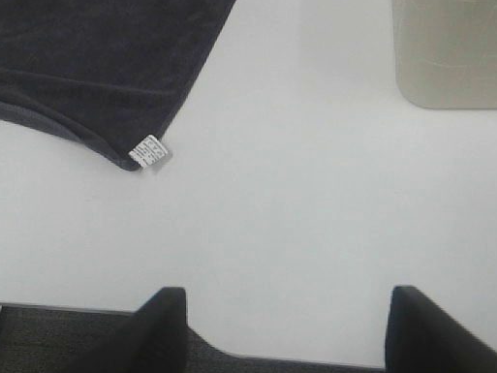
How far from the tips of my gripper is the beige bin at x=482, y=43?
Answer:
Distance is 28.2 centimeters.
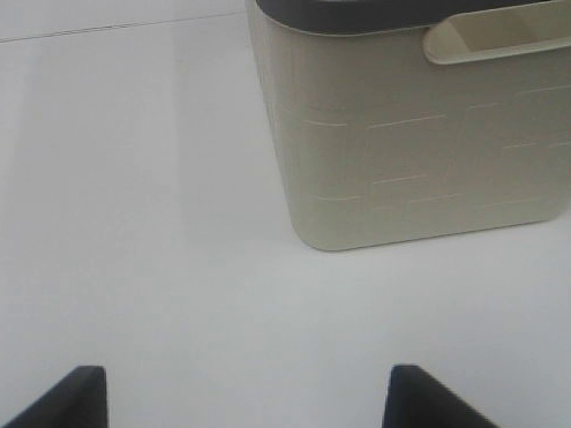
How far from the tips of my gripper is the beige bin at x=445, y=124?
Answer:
Distance is 27.1 centimeters.
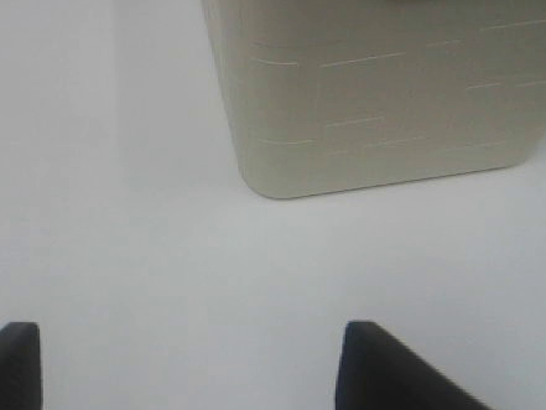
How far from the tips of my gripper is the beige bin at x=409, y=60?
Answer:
Distance is 27.1 centimeters.
